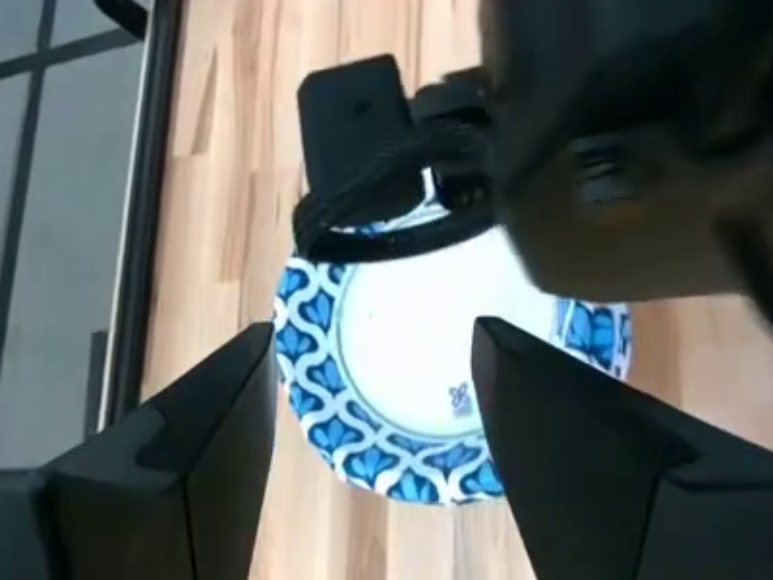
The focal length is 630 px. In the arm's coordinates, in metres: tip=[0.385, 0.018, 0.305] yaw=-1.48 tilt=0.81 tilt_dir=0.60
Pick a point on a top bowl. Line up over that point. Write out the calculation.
Top bowl: at (424, 366)
Where the gripper would land: (575, 423)
Error right in the image ≈ -0.076 m
Error up in the image ≈ 0.034 m
Image right, in the arm's axes = (cos(yaw), sin(yaw)) = (cos(-1.48), sin(-1.48)) = (0.091, -0.996)
Image up, in the arm's axes = (-sin(yaw), cos(yaw)) = (0.996, 0.091)
Move = error right · image right + error up · image up = -0.076 · (0.091, -0.996) + 0.034 · (0.996, 0.091) = (0.027, 0.079) m
New position = tip + move = (0.385, 0.018) + (0.027, 0.079) = (0.412, 0.097) m
Distance to move = √(0.027² + 0.079²) = 0.083 m
Lined up before moving (within 0.02 m)? 0.083 ≥ 0.02, so no
